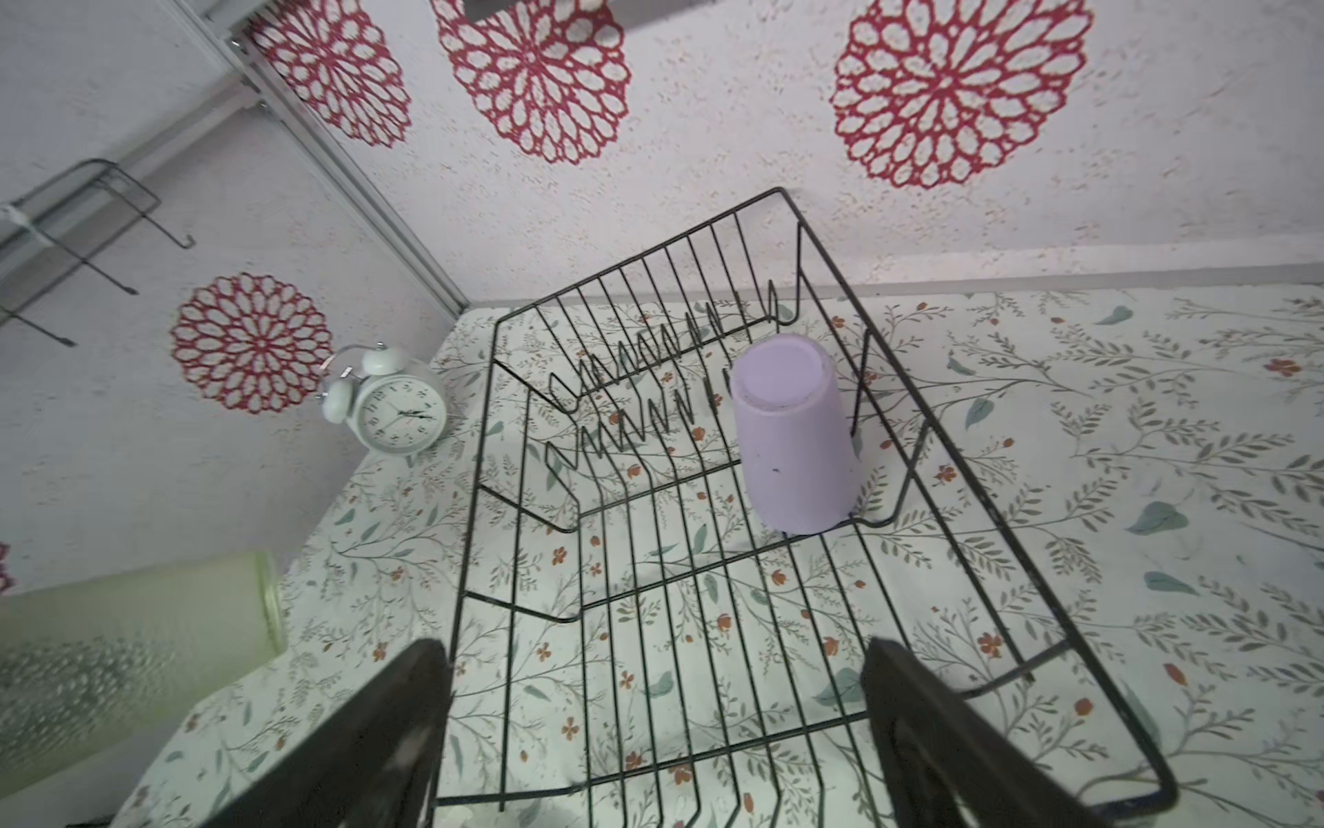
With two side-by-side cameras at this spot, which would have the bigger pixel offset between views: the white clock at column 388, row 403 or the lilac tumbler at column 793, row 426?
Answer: the lilac tumbler
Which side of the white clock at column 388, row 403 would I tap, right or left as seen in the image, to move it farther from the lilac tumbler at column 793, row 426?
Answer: right
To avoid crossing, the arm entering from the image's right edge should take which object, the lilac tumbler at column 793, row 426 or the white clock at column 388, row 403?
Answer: the lilac tumbler
